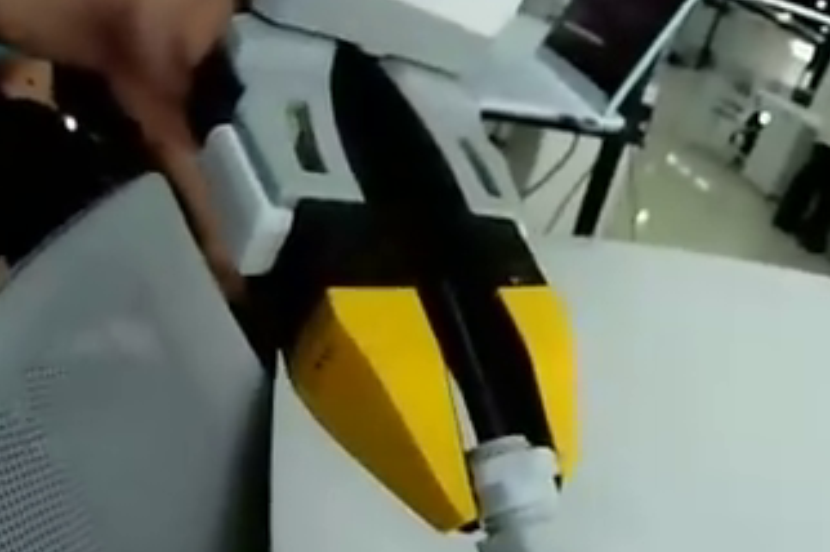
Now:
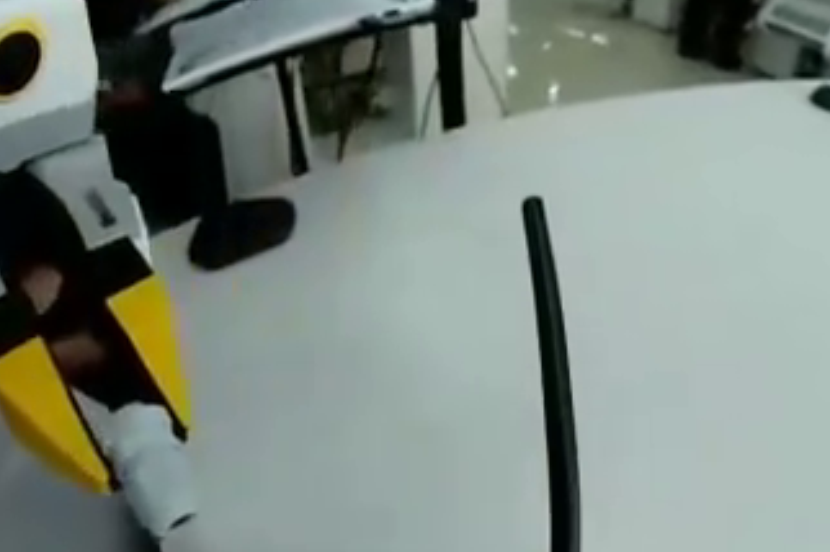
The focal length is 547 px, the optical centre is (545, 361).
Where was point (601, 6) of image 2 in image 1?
[716, 152]
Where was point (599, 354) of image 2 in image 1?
[676, 463]
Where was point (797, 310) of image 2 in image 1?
out of view
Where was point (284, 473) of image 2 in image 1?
hidden
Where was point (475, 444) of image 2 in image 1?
[570, 498]
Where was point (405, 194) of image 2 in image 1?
hidden
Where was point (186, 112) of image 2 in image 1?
hidden
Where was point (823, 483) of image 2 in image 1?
out of view
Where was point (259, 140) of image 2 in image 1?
hidden
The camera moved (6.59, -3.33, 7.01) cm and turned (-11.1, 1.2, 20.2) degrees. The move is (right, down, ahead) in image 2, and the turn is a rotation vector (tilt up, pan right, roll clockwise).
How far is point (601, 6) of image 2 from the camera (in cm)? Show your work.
In image 1: (716, 152)
Lens distortion: too large to triangulate
Depth ≈ 378.0 cm
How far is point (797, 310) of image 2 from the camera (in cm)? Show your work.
In image 1: out of view, so can't triangulate
Depth ≈ 38.6 cm
